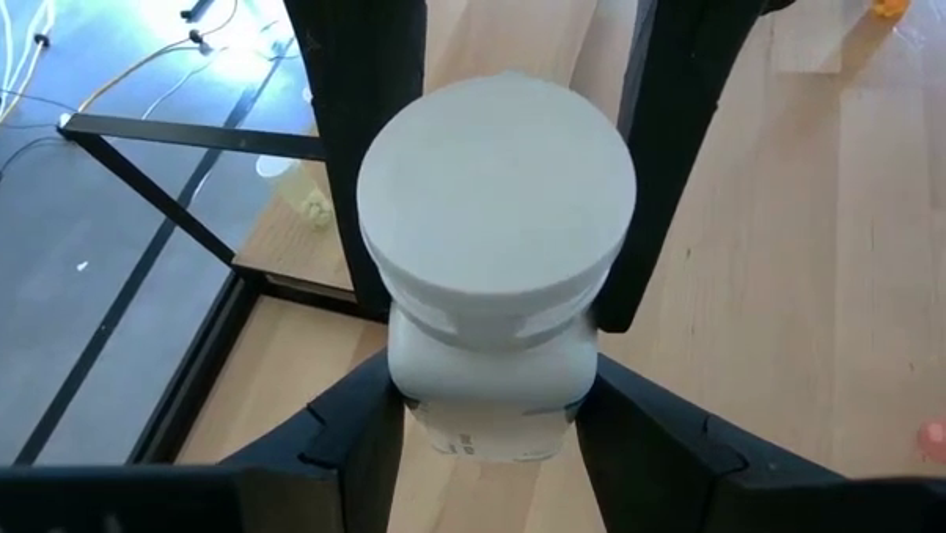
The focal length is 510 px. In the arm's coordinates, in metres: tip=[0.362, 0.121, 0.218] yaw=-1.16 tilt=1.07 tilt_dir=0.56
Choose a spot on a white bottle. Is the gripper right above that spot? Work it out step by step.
White bottle: pixel (494, 268)
Where the gripper would land: (493, 375)
Error right in the image ≈ 0.010 m
Error up in the image ≈ -0.013 m, ignoring height (the point only appears above the landing spot because of the viewpoint)
Image right, in the arm's axes = (cos(yaw), sin(yaw)) = (cos(-1.16), sin(-1.16)) = (0.399, -0.917)
Image up, in the arm's axes = (-sin(yaw), cos(yaw)) = (0.917, 0.399)
Move = error right × image right + error up × image up = 0.010 × (0.399, -0.917) + (-0.013) × (0.917, 0.399) = (-0.008, -0.014) m
New position = tip + move = (0.362, 0.121) + (-0.008, -0.014) = (0.354, 0.107) m
Length of the move = √((-0.008)² + (-0.014)²) = 0.016 m
Lined up (within 0.02 m)? 0.016 < 0.02, so yes
